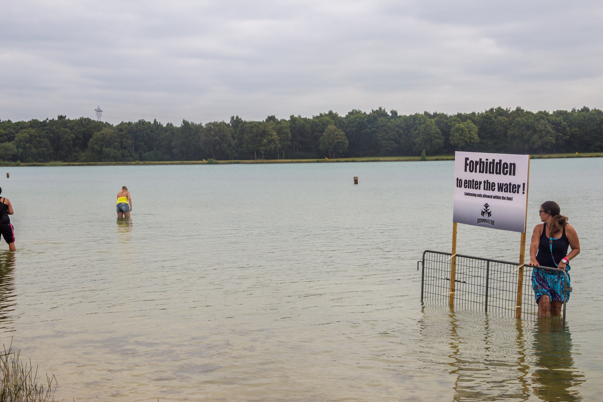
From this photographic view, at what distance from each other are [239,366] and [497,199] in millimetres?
4287

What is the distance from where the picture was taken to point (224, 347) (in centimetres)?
763

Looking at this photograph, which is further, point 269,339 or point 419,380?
point 269,339

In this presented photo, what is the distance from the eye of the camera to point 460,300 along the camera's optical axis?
10008mm

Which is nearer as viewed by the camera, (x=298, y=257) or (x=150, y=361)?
(x=150, y=361)

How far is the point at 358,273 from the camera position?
41.4ft

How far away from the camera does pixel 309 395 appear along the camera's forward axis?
19.8 ft

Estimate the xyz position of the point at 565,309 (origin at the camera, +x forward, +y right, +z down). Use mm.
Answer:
(7602, 3659, 1501)

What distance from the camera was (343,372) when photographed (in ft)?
21.9

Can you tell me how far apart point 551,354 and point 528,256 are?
711cm

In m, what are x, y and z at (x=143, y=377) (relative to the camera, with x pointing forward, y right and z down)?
(6.54, -1.89, 2.11)

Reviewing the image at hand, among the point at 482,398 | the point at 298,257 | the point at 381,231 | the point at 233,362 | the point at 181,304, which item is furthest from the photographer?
the point at 381,231

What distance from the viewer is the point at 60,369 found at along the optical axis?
22.3 ft

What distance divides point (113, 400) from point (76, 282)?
6.78m

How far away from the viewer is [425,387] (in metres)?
6.16

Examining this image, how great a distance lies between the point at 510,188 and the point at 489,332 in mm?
2141

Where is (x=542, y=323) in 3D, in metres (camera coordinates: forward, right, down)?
(8.25, 3.63, 1.85)

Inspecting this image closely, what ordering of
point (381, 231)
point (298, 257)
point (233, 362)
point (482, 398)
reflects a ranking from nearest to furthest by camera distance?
point (482, 398), point (233, 362), point (298, 257), point (381, 231)

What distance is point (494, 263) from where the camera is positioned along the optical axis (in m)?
13.5

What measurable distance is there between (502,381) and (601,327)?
3062mm

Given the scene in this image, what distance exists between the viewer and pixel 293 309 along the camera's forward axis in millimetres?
9586

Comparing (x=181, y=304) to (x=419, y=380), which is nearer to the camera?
(x=419, y=380)

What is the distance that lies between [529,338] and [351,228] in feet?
45.2
